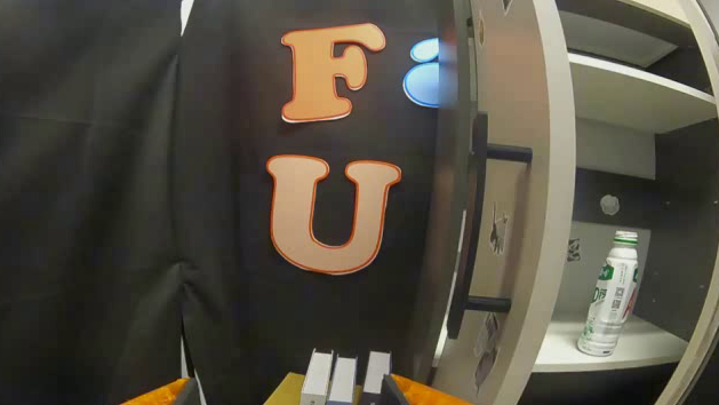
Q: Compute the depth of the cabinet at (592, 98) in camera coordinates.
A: 53.9cm
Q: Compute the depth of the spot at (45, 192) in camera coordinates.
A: 48.0cm
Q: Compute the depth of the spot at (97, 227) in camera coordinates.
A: 60.7cm
